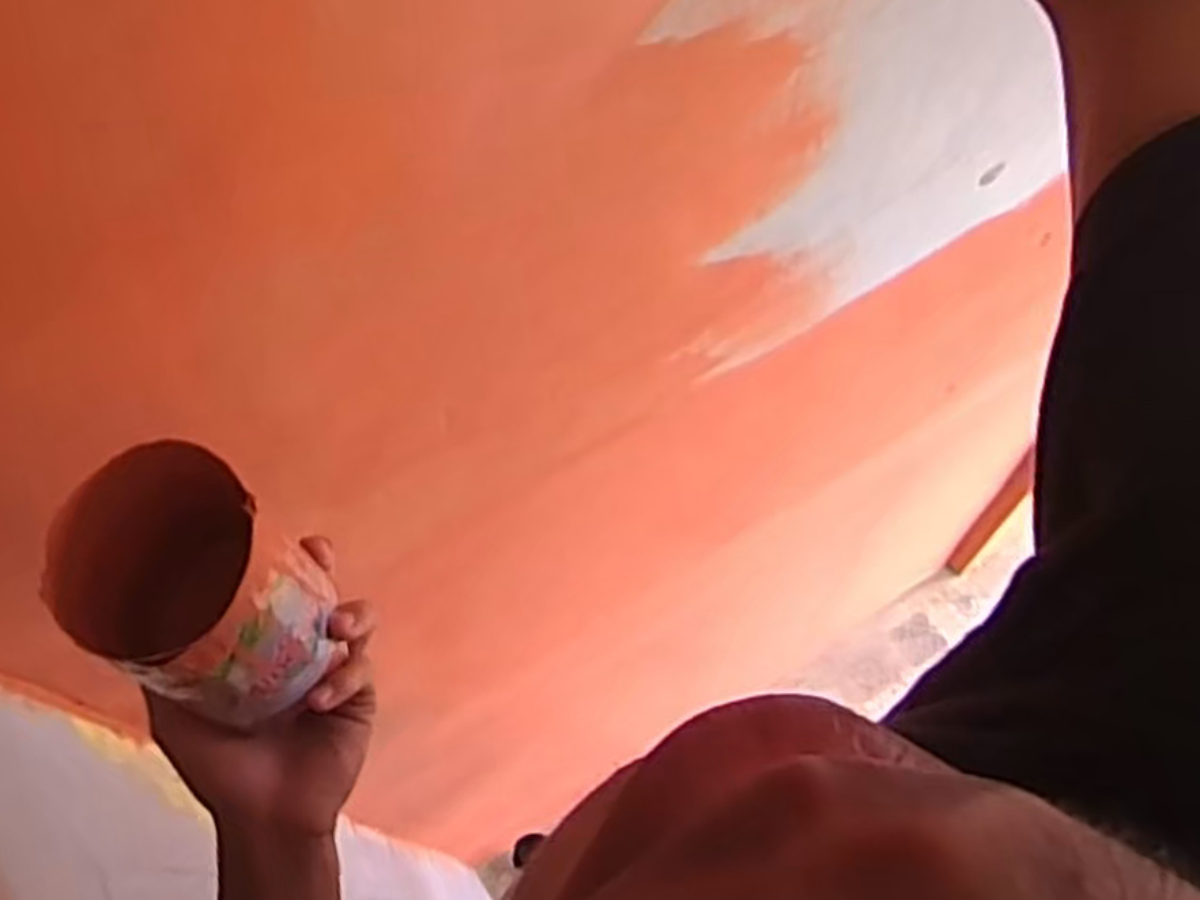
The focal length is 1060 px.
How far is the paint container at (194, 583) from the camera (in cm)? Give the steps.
Opposite edges: (86, 477), (290, 709)
Real span ~ 12.7 cm
Span in pixels = sqrt((290 - 86)**2 + (709 - 477)**2) = 309 px
Depth = focal length * real span / span in pixels = 1060 * 12.7 / 309 = 43.6 cm
